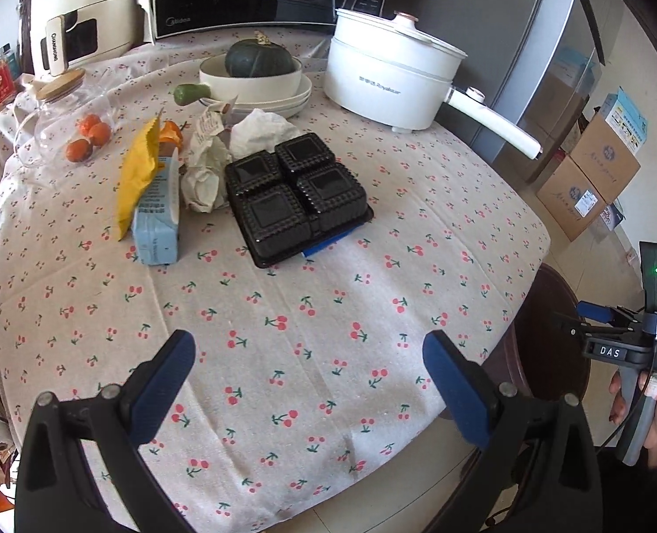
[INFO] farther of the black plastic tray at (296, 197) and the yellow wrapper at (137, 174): the black plastic tray
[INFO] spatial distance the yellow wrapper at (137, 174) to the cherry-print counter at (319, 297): 0.174 meters
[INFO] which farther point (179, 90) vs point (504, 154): point (504, 154)
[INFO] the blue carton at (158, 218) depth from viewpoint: 0.177 meters
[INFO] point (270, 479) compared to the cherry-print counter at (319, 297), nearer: point (270, 479)
